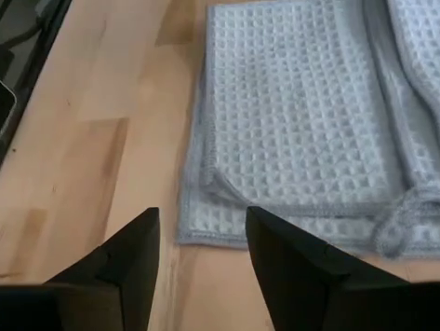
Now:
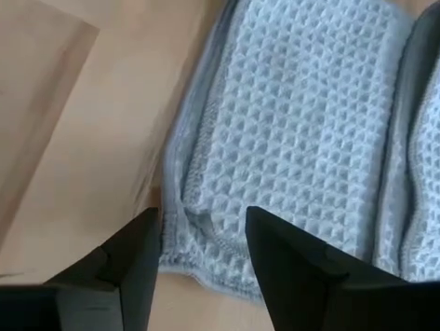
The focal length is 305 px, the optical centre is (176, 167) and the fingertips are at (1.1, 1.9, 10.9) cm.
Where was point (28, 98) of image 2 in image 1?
[99, 172]
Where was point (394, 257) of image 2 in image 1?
out of view
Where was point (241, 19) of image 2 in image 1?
[212, 64]
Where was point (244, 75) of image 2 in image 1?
[227, 96]
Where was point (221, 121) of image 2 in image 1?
[219, 129]
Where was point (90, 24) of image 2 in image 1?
[124, 117]
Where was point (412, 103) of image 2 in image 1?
[390, 41]
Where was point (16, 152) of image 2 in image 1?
[98, 203]
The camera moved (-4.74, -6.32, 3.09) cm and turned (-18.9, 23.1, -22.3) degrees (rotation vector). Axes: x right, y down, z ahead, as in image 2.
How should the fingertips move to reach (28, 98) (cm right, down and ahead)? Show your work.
Match in image 1: (99, 172)
Lens distortion: small
Without the rotation = (99, 172) rotated by (18.9, -23.1, 22.3) degrees = (-38, -11)
Parallax in y = -11 - 98 = -109 px
Pixels from centre = -11 - 167 = -178 px
Depth = (focal length * move down - pixels from centre * move ahead) / parallax = (305 * (-6.32) - (-178) * 3.09) / (-109) = (-1927.6 - (-550.02)) / (-109) = -1377.58 / (-109) = 12.6 cm
Right of the camera = (x - centre x) * depth / focal length = (28 - 176) * 12.6 / 305 = -6.1 cm
Down from the camera = (y - centre y) * depth / focal length = (98 - 167) * 12.6 / 305 = -2.9 cm
From the fingertips = (right, down, depth) - fingertips = (-6.1, -2.9, 12.6) - (1.1, 1.9, 10.9) = (-7.2, -4.8, 1.7) cm
Would the fingertips close on that exact spot? no
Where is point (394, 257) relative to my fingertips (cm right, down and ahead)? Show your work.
Match in image 1: out of view, so can't triangulate
Depth by eye ≈ 15.1 cm
Right of the camera ≈ 11.0 cm
Down from the camera ≈ 4.5 cm
From the fingertips = (right, down, depth) - fingertips = (11.0, 4.5, 15.1) - (1.1, 1.9, 10.9) = (9.9, 2.6, 4.2) cm
Would the fingertips close on that exact spot? no
